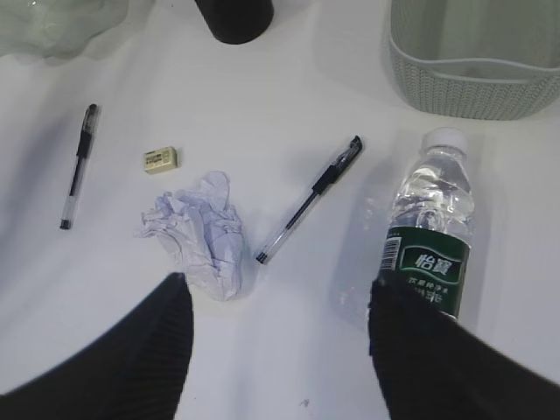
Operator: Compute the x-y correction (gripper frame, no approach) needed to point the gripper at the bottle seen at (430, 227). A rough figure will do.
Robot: 114 millimetres to the right / 78 millimetres down
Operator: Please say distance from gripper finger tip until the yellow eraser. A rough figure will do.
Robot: about 357 millimetres
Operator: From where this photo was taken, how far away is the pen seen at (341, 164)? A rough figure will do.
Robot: about 401 millimetres
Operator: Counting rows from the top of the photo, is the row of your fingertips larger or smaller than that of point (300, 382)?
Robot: smaller
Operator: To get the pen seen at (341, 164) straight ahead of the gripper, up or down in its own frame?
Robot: down
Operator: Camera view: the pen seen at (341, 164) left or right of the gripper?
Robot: right
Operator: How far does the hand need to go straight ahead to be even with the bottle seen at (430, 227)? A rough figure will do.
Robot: about 170 millimetres
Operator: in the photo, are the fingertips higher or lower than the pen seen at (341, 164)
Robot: lower
